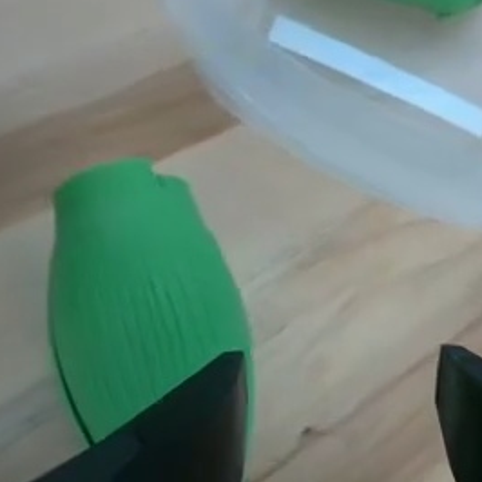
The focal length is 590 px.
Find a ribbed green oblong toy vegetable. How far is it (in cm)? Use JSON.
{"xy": [147, 318], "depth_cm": 12.9}
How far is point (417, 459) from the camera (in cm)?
18.3
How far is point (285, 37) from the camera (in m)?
0.21
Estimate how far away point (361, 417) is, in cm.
18.1
